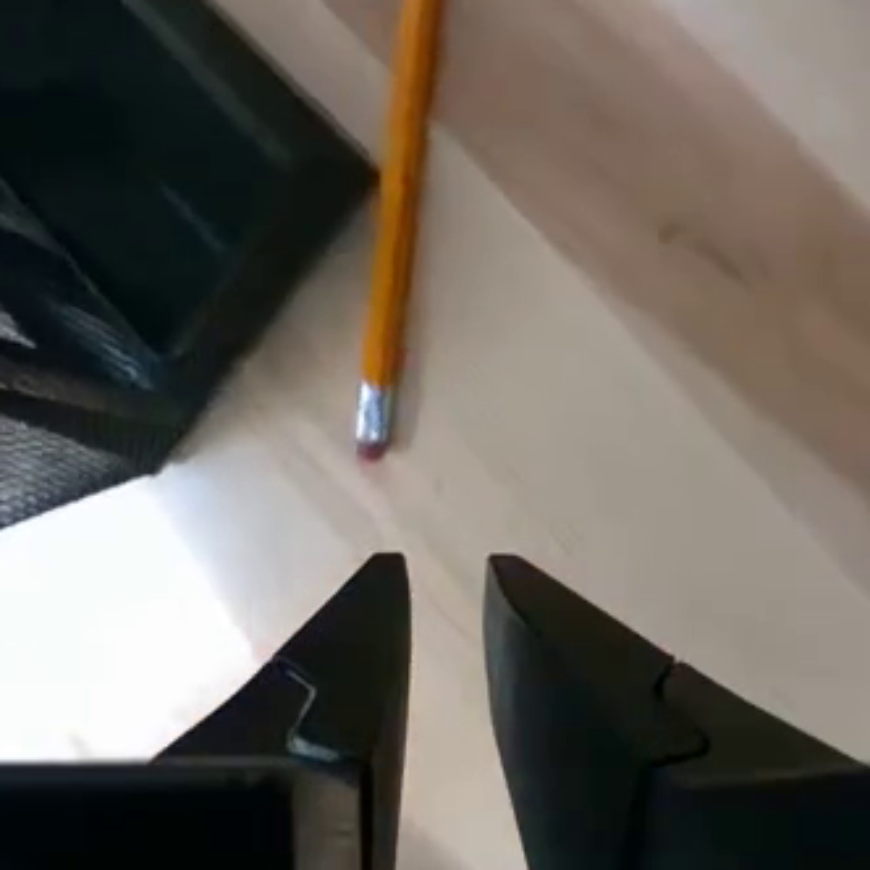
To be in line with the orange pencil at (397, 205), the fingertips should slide 0.7 cm left.
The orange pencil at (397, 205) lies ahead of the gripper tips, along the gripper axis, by 9.5 cm.
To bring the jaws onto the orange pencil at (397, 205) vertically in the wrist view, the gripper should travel 4.3 cm up.
